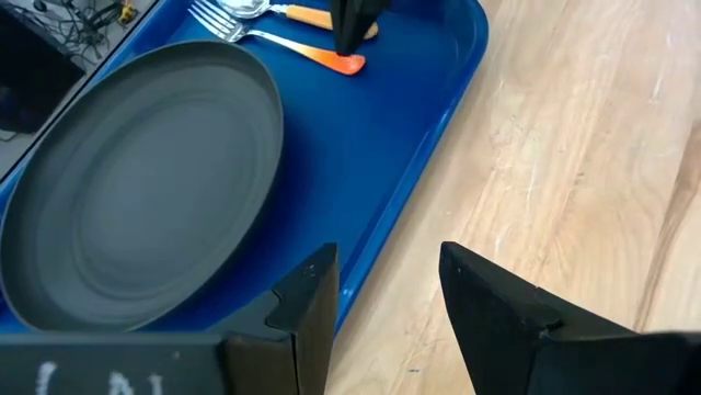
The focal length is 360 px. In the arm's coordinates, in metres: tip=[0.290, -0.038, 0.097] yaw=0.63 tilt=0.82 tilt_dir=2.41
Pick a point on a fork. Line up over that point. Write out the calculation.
Fork: at (279, 42)
Spot straight below the gripper: (412, 314)
Offset right in the picture ≈ -0.107 m
Offset up in the picture ≈ 0.251 m
Picture right, in the arm's axes = (cos(yaw), sin(yaw)) = (cos(0.63), sin(0.63)) = (0.808, 0.589)
Picture up, in the arm's axes = (-sin(yaw), cos(yaw)) = (-0.589, 0.808)
Move = offset right * picture right + offset up * picture up = -0.107 * (0.808, 0.589) + 0.251 * (-0.589, 0.808) = (-0.234, 0.140) m
New position = tip + move = (0.290, -0.038) + (-0.234, 0.140) = (0.056, 0.102) m
Length of the move = sqrt((-0.234)^2 + 0.140^2) = 0.273 m
Lined up to begin with (within 0.02 m)? 0.273 >= 0.02, so no
